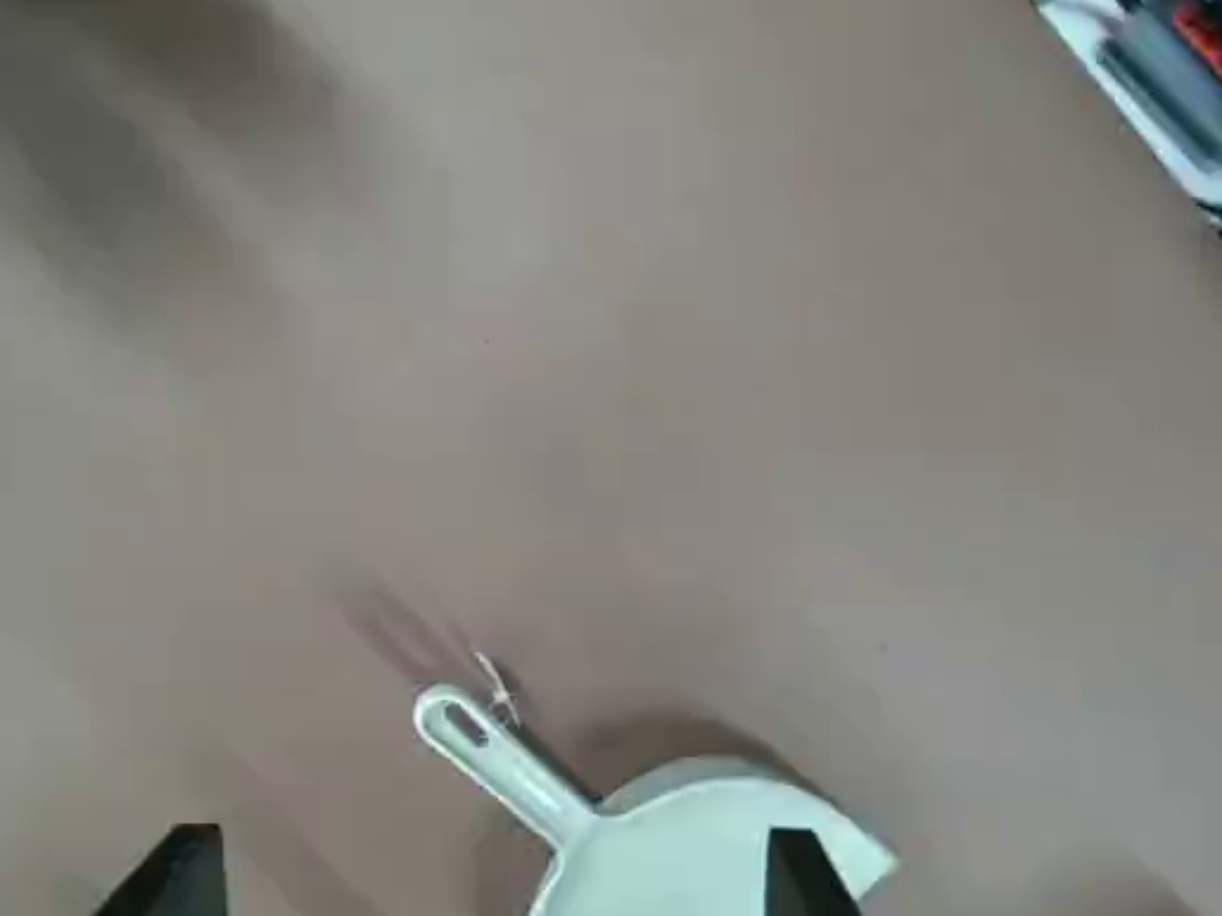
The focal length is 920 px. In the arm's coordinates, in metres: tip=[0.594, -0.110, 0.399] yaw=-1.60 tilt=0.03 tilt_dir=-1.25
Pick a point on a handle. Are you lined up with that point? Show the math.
Handle: at (459, 729)
Spot straight below the gripper: (531, 548)
Gap right in the picture ≈ -0.044 m
Gap up in the picture ≈ -0.106 m
Picture right, in the arm's axes = (cos(yaw), sin(yaw)) = (cos(-1.60), sin(-1.60)) = (-0.029, -1.000)
Picture up, in the arm's axes = (-sin(yaw), cos(yaw)) = (1.000, -0.029)
Move = gap right · picture right + gap up · picture up = -0.044 · (-0.029, -1.000) + (-0.106) · (1.000, -0.029) = (-0.105, 0.047) m
Goal = tip + move = (0.594, -0.110) + (-0.105, 0.047) = (0.489, -0.063) m
Distance to move = √((-0.105)² + 0.047²) = 0.115 m
Lined up (within 0.02 m)? 0.115 ≥ 0.02, so no
